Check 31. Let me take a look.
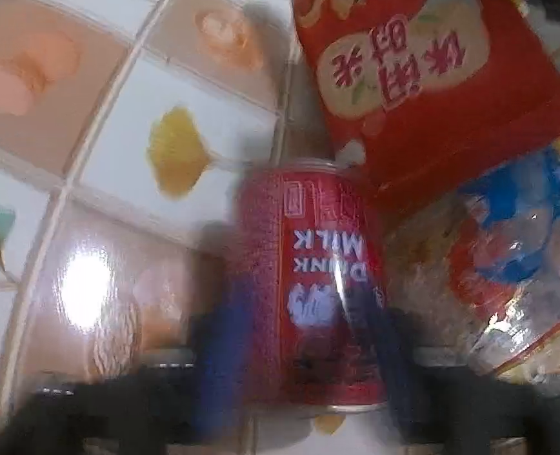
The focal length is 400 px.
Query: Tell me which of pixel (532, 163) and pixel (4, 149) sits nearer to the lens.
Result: Pixel (4, 149) sits closer.
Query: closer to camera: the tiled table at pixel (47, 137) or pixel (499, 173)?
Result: The tiled table at pixel (47, 137) is the nearer one.
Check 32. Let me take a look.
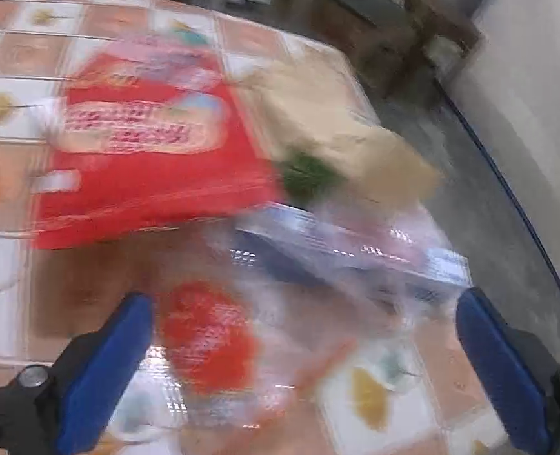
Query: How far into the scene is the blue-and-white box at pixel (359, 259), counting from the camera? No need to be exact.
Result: Depth: 29 centimetres.
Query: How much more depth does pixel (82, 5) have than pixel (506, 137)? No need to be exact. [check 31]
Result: Around 4 centimetres, I think.
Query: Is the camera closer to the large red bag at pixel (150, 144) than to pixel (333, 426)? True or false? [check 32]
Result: true
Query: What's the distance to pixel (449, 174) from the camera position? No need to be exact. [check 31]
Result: Pixel (449, 174) sits about 17 centimetres away.
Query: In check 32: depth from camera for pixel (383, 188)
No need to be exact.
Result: 27 centimetres or so.
